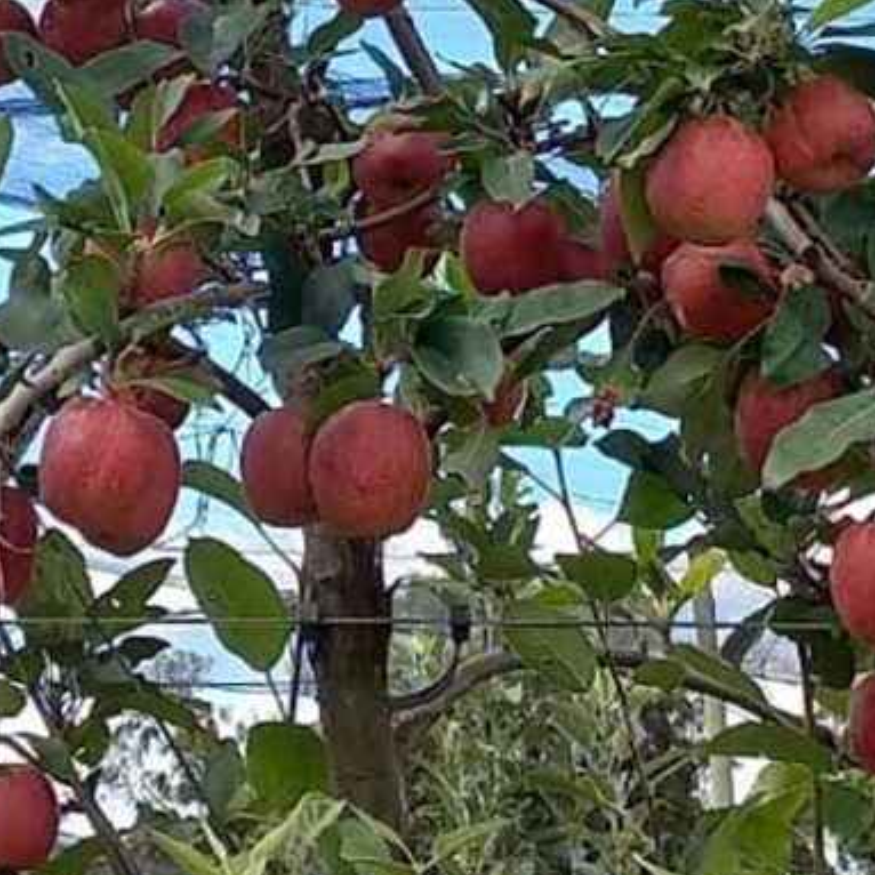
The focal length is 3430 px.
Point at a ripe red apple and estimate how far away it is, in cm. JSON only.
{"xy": [110, 474], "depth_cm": 163.2}
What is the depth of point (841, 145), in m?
1.63
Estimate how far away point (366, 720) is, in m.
1.94
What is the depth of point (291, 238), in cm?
176.5
